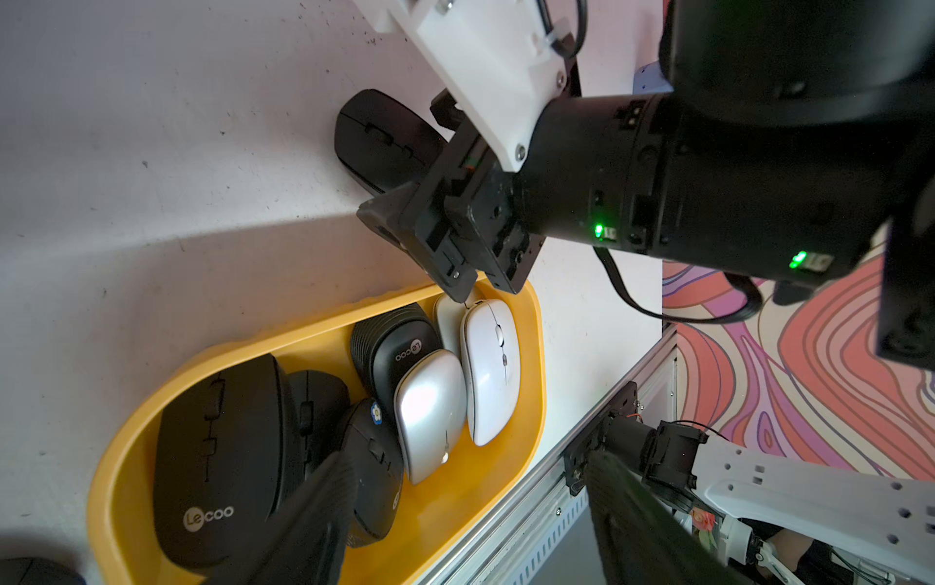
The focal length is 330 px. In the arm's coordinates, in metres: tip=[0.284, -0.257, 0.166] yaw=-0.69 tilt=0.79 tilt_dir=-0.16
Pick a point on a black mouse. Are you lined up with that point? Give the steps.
Black mouse: at (365, 431)
Spot straight below the gripper: (313, 354)
Offset right in the picture ≈ 0.016 m
Offset up in the picture ≈ -0.038 m
Picture right, in the arm's axes = (cos(yaw), sin(yaw)) = (cos(-0.69), sin(-0.69)) = (0.771, -0.637)
Picture up, in the arm's axes = (-sin(yaw), cos(yaw)) = (0.637, 0.771)
Move = offset right · picture right + offset up · picture up = 0.016 · (0.771, -0.637) + (-0.038) · (0.637, 0.771) = (-0.012, -0.039) m
New position = tip + move = (0.284, -0.257) + (-0.012, -0.039) = (0.272, -0.296) m
Length of the move = √((-0.012)² + (-0.039)²) = 0.041 m
Lined up (within 0.02 m)? 0.041 ≥ 0.02, so no
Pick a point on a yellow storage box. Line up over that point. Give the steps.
Yellow storage box: at (443, 504)
Spot straight below the gripper: (313, 354)
Offset right in the picture ≈ 0.074 m
Offset up in the picture ≈ -0.113 m
Picture right, in the arm's axes = (cos(yaw), sin(yaw)) = (cos(-0.69), sin(-0.69)) = (0.771, -0.637)
Picture up, in the arm's axes = (-sin(yaw), cos(yaw)) = (0.637, 0.771)
Move = offset right · picture right + offset up · picture up = 0.074 · (0.771, -0.637) + (-0.113) · (0.637, 0.771) = (-0.015, -0.134) m
New position = tip + move = (0.284, -0.257) + (-0.015, -0.134) = (0.269, -0.391) m
Length of the move = √((-0.015)² + (-0.134)²) = 0.135 m
Lined up to begin with (within 0.02 m)? 0.135 ≥ 0.02, so no
